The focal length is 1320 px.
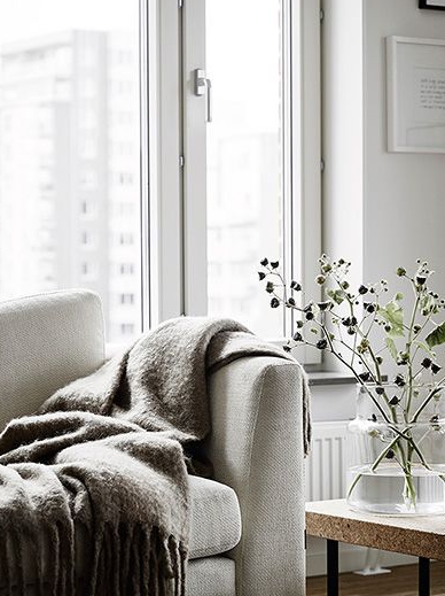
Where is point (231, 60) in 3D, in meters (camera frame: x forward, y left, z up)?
(4.45, -0.03, 0.80)

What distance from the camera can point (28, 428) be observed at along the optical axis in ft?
9.88

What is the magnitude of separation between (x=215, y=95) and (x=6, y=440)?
177 centimetres

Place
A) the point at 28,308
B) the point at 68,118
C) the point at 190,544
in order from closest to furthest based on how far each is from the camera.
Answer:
the point at 190,544 → the point at 28,308 → the point at 68,118

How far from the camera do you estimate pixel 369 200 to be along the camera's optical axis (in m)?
4.48

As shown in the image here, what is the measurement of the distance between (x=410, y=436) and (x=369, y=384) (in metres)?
0.20

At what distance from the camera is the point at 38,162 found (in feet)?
13.4

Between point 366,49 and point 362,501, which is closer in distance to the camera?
point 362,501

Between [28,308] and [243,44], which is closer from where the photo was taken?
[28,308]

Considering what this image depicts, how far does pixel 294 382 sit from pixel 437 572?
5.56 ft

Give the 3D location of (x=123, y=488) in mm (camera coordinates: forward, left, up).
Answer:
(2643, 198, -380)

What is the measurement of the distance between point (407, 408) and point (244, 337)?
0.43m

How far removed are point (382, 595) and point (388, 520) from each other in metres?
1.11

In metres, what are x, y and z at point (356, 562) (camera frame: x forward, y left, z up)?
(4.45, -0.45, -0.89)

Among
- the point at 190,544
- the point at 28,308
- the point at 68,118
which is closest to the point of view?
the point at 190,544

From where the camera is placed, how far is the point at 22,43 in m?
4.03

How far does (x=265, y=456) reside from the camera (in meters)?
2.94

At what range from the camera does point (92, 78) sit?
4157mm

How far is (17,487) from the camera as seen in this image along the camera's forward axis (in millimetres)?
2619

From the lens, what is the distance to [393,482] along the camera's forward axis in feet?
10.3

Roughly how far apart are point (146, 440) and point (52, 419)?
0.96 ft

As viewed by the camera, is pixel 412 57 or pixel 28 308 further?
pixel 412 57

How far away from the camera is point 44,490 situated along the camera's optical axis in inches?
103
